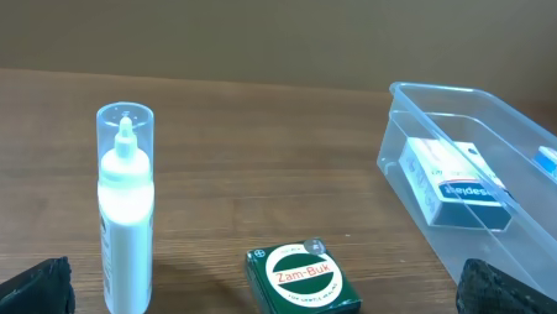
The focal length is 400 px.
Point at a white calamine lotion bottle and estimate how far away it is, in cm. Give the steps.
Location: (125, 118)
Edge pixels: (100, 212), (152, 212)
Span in pixels = 152 - 100 = 52 px
Real span ~ 2.7 cm
Distance = focal length * real span / span in pixels = 400 * 2.7 / 52 = 20.8 cm
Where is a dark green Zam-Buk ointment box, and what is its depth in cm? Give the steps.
Location: (304, 291)
Edge pixels: (255, 298), (342, 274)
Span in pixels = sqrt((342 - 255)**2 + (298 - 274)**2) = 90 px
Real span ~ 6.4 cm
Distance = focal length * real span / span in pixels = 400 * 6.4 / 90 = 28.4 cm
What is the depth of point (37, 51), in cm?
54.9
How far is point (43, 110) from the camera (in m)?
0.470
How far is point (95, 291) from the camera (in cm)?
27.6
